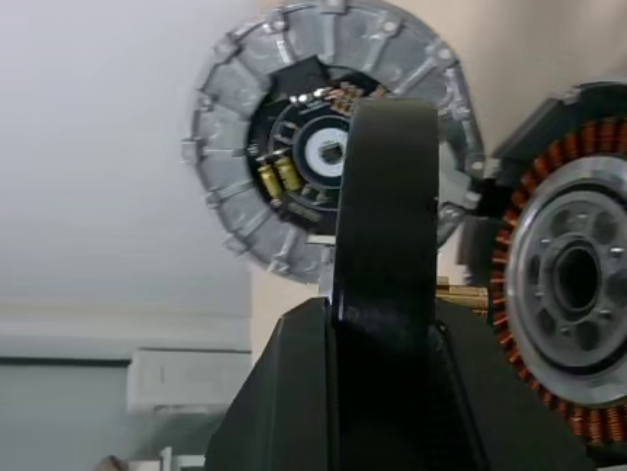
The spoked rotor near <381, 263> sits 8.4 centimetres from the camera.
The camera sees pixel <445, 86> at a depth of 16.4 centimetres.
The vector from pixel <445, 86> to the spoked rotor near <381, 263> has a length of 9.7 centimetres.
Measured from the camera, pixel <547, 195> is 15.6 centimetres away.
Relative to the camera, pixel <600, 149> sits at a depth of 14.0 centimetres.
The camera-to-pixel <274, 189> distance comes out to 17.8 centimetres.
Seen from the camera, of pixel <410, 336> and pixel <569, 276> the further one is pixel <569, 276>.
